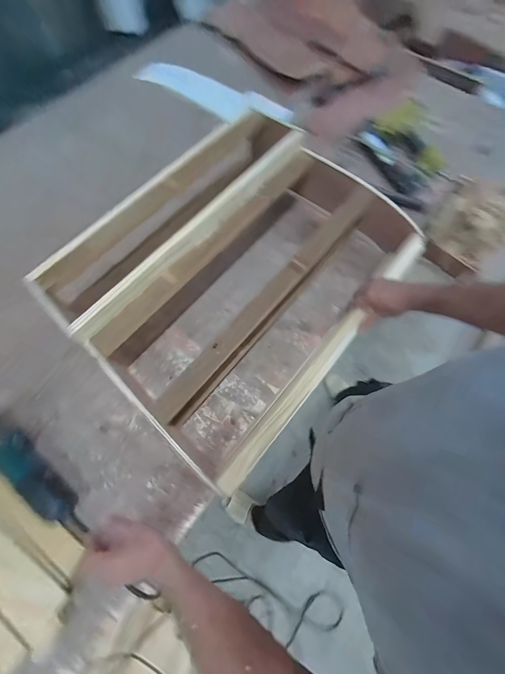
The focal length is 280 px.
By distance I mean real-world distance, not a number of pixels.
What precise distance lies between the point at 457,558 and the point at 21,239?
113.5 centimetres

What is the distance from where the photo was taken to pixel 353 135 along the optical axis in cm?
88.5

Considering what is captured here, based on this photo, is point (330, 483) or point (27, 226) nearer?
point (330, 483)

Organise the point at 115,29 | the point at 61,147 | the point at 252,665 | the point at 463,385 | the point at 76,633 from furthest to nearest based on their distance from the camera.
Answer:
the point at 115,29 > the point at 61,147 > the point at 76,633 > the point at 252,665 > the point at 463,385

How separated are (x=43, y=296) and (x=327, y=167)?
2.271ft

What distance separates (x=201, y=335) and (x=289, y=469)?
3.004 feet

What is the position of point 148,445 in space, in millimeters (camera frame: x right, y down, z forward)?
(-227, 237, 614)

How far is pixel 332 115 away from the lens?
1035 millimetres

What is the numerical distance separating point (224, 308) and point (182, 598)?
54.7 centimetres

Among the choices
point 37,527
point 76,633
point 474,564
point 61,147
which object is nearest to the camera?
point 474,564

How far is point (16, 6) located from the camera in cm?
88.1

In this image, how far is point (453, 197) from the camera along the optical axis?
1357mm

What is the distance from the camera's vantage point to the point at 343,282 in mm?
729

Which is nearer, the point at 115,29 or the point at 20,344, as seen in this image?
the point at 20,344

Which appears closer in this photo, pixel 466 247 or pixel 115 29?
pixel 115 29

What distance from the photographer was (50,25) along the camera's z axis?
0.94 meters

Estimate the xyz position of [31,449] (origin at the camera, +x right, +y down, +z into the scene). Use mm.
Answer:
(-448, 227, 567)

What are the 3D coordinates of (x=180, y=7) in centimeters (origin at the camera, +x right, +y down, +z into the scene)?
(-28.0, -128.4, 109.2)

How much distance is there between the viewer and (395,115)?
875 mm

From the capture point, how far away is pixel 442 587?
164 millimetres

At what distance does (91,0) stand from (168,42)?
249 millimetres

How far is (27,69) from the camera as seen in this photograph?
992 mm

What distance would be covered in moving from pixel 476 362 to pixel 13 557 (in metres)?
0.78
